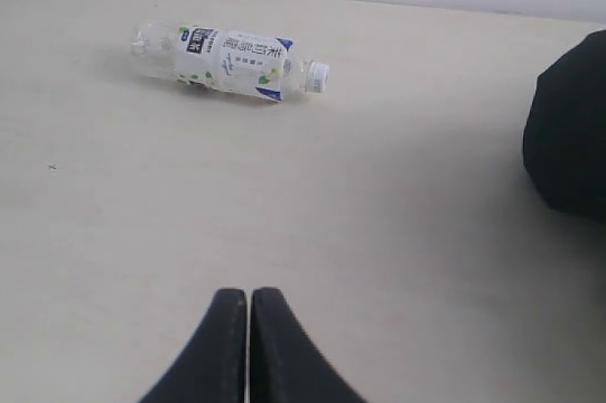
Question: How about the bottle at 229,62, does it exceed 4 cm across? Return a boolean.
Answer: true

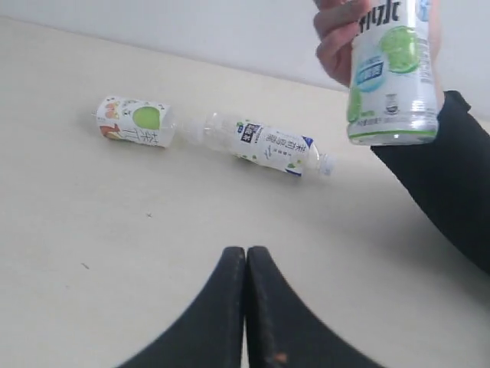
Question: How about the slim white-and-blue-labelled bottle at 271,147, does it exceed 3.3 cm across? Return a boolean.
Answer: true

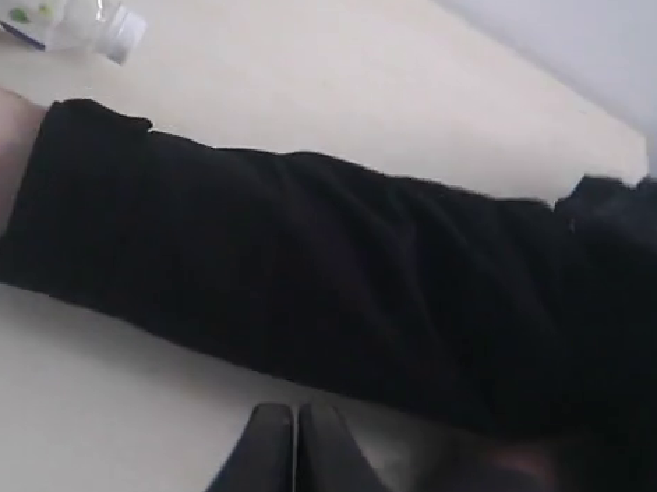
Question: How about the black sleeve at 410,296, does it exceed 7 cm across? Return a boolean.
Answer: true

